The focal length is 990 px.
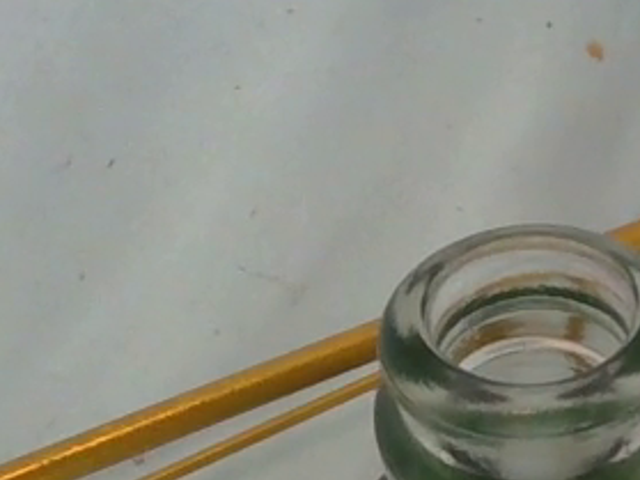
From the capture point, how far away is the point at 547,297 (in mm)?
107

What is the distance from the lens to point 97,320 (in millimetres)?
334

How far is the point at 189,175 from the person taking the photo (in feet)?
1.13

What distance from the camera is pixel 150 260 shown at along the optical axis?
339mm

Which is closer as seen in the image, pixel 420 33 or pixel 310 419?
pixel 310 419

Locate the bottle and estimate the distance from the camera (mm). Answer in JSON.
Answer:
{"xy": [537, 341], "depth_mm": 108}

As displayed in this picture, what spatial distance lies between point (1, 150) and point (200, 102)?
0.06 m

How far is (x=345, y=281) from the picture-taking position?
1.127 ft

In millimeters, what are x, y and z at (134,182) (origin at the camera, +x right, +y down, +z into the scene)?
(-57, -17, 343)

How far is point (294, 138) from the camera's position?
1.151 ft

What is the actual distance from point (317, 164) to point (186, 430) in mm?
226

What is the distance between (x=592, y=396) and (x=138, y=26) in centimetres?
28.3

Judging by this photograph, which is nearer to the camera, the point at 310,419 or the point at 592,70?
the point at 310,419

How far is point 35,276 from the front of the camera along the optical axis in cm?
33.4

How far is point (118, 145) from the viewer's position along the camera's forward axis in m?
0.34

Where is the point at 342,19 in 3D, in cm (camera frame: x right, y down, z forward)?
(1.0, -7.6, 36.1)

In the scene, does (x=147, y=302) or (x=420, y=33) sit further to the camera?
(x=420, y=33)

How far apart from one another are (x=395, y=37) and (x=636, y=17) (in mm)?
94
